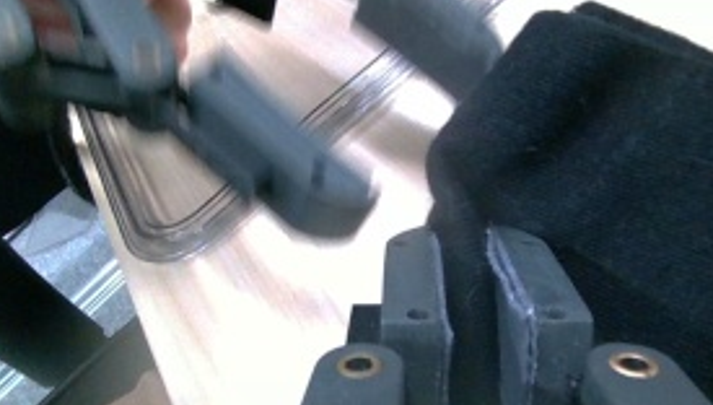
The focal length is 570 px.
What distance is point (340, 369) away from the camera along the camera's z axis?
0.064m

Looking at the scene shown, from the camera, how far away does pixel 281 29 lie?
0.853 feet

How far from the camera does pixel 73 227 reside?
4.996 ft

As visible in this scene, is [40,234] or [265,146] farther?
[40,234]

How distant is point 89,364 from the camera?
430mm

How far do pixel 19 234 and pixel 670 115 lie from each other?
183.0 cm

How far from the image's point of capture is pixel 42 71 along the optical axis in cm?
10.5

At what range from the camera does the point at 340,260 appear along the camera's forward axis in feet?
0.552

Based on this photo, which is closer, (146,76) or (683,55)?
(683,55)

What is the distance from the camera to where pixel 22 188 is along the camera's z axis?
143.0cm

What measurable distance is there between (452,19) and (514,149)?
0.056 metres

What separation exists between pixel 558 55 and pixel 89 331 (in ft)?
1.587

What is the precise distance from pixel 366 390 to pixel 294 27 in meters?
0.220

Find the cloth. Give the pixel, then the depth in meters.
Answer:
(665,190), 0.076 meters

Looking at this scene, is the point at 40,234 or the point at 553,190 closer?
the point at 553,190

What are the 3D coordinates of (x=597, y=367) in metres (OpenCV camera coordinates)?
(0.028, 0.019, 0.062)

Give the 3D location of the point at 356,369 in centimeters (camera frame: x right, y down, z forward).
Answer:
(0.0, 2.0, 6.5)

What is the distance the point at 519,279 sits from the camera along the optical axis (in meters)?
0.074
